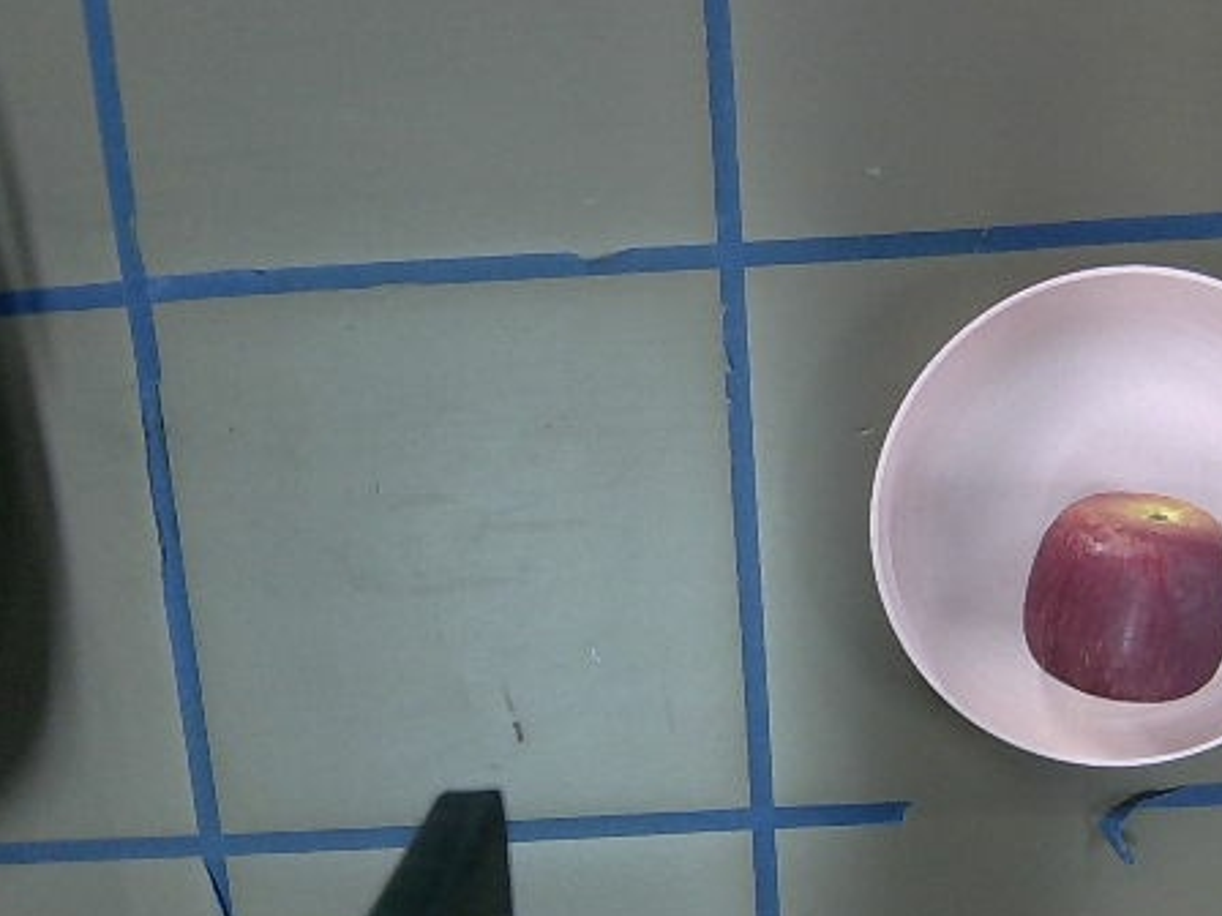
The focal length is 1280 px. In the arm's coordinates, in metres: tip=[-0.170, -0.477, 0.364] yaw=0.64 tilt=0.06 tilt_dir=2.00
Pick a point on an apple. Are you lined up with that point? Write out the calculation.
Apple: pixel (1136, 590)
Going straight down, the gripper lands at: (834, 475)
Gap right in the picture ~ 0.103 m
Gap up in the picture ~ -0.032 m
Picture right, in the arm's axes = (cos(yaw), sin(yaw)) = (cos(0.64), sin(0.64)) = (0.802, 0.597)
Picture up, in the arm's axes = (-sin(yaw), cos(yaw)) = (-0.597, 0.802)
Move = gap right * picture right + gap up * picture up = 0.103 * (0.802, 0.597) + (-0.032) * (-0.597, 0.802) = (0.102, 0.036) m
Goal = tip + move = (-0.170, -0.477) + (0.102, 0.036) = (-0.068, -0.441) m
Length of the move = sqrt(0.102**2 + 0.036**2) = 0.108 m
Lined up (within 0.02 m)? 0.108 >= 0.02, so no
